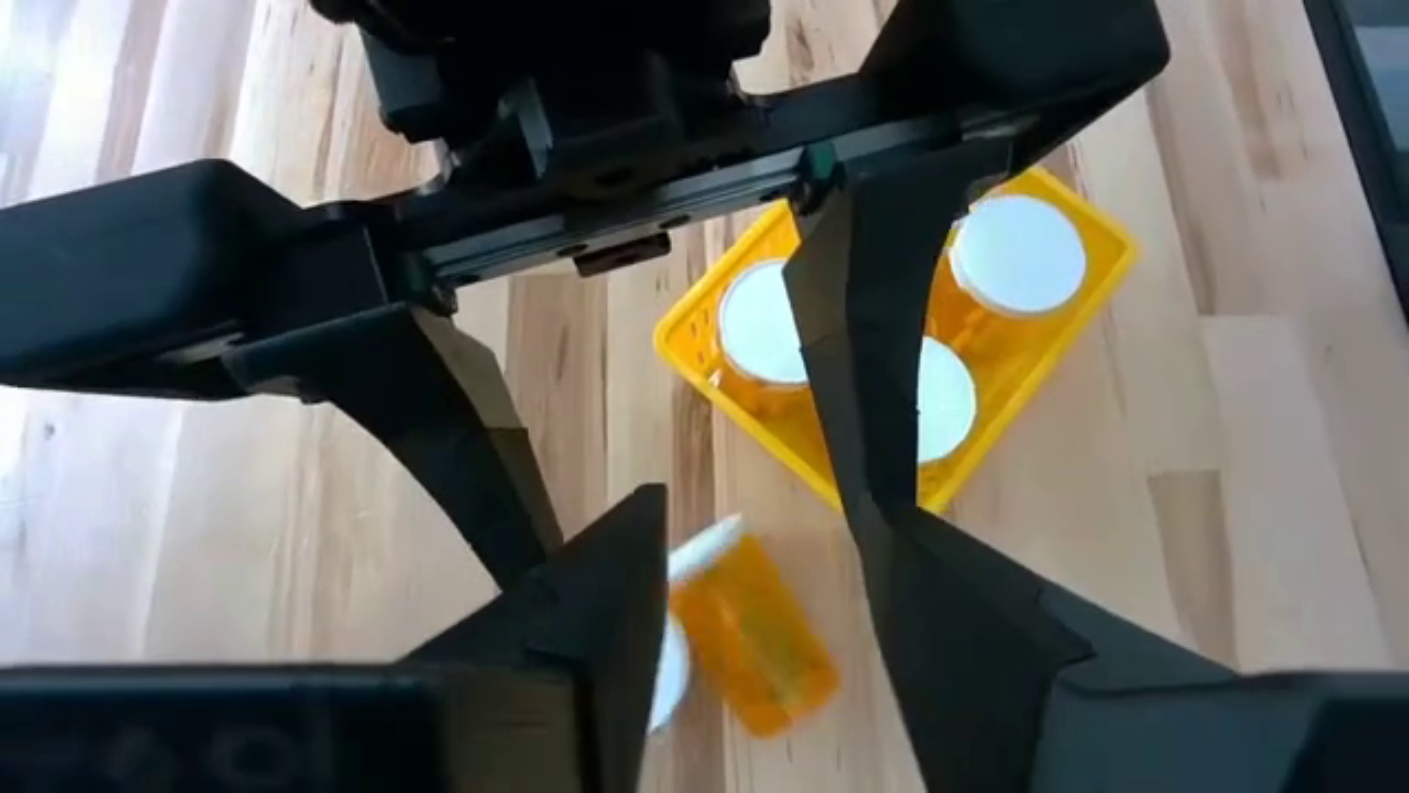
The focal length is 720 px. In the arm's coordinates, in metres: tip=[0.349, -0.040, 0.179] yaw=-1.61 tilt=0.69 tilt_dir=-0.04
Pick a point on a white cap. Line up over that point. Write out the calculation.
White cap: at (1016, 254)
Where the gripper would land: (737, 607)
Gap right in the image ≈ 0.097 m
Gap up in the image ≈ 0.114 m
Image right, in the arm's axes = (cos(yaw), sin(yaw)) = (cos(-1.61), sin(-1.61)) = (-0.039, -0.999)
Image up, in the arm's axes = (-sin(yaw), cos(yaw)) = (0.999, -0.039)
Move = gap right · image right + gap up · image up = 0.097 · (-0.039, -0.999) + 0.114 · (0.999, -0.039) = (0.110, -0.101) m
Goal = tip + move = (0.349, -0.040) + (0.110, -0.101) = (0.459, -0.141) m
Distance to move = √(0.110² + (-0.101)²) = 0.149 m
Lined up before moving (within 0.02 m)? 0.149 ≥ 0.02, so no
